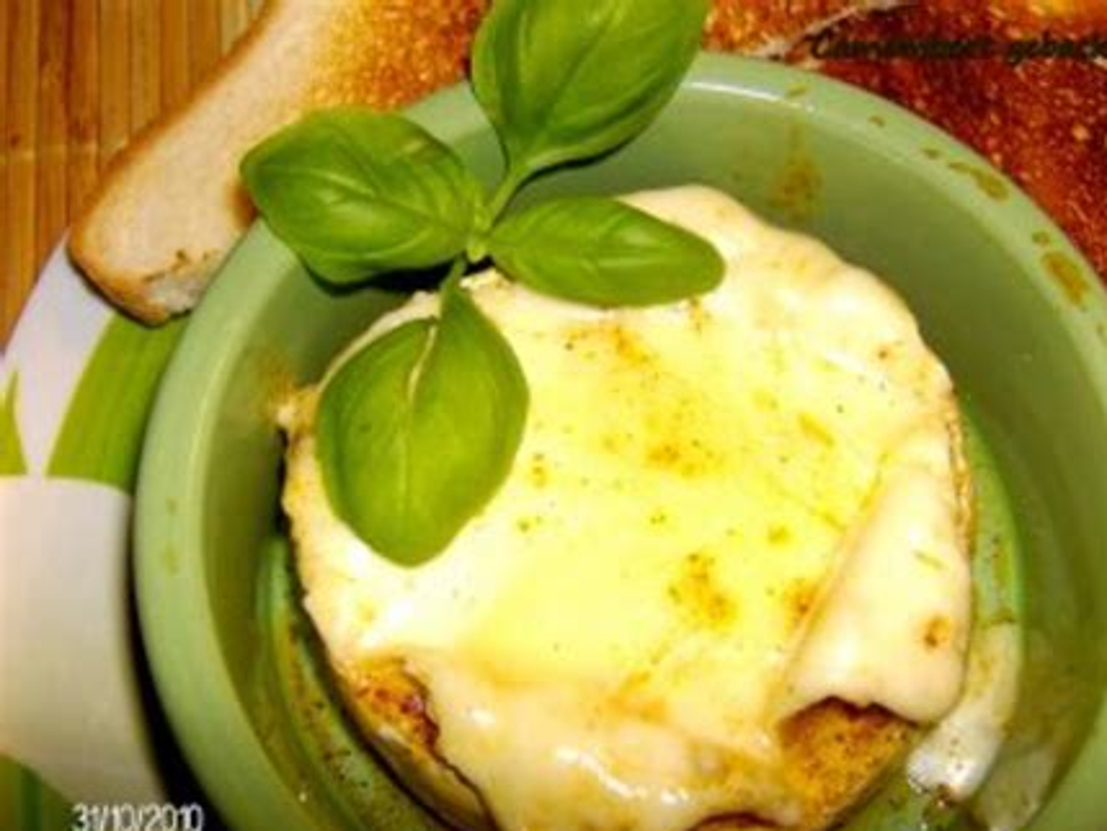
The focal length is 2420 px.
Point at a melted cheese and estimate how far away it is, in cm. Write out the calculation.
Location: (674, 545)
Opposite edges: (442, 752), (917, 334)
Span in the image = sqrt((917 - 442)^2 + (752 - 334)^2) = 633 px
Physical span: about 7.4 cm
Depth = focal length * physical span / span in the image = 2420 * 7.4 / 633 = 28.3 cm
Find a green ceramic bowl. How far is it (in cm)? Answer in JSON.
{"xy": [1012, 398], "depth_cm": 30.9}
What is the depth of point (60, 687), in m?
0.323
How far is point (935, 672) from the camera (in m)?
0.278
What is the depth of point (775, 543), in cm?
28.3
